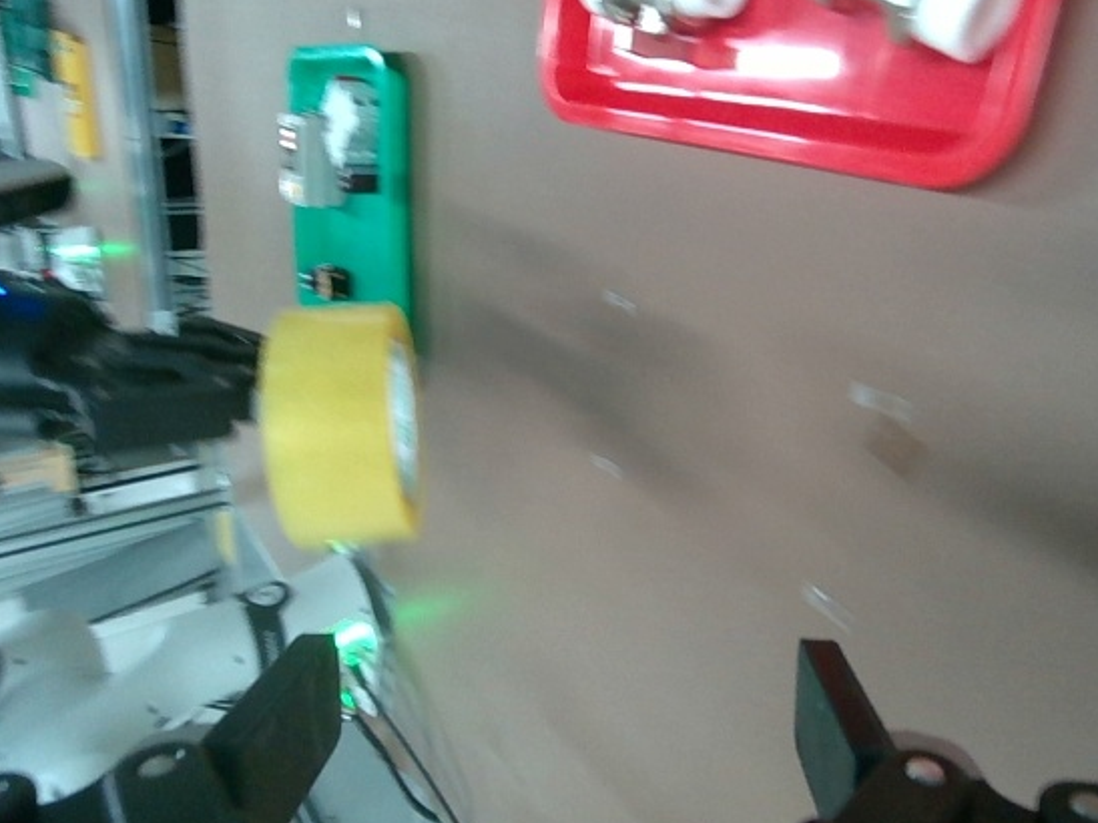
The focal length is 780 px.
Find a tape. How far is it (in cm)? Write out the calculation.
Location: (338, 374)
Edge pixels: (334, 308), (344, 541)
Apparent size = √((344 − 334)² + (541 − 308)²) = 233 px
Real size ≈ 12.3 cm
Distance from the camera = focal length × real size / apparent size = 780 × 12.3 / 233 = 41.2 cm
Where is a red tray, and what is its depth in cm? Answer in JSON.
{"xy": [803, 83], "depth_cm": 40.8}
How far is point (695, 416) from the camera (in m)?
0.51
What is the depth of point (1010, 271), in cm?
34.5
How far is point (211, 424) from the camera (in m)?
0.42
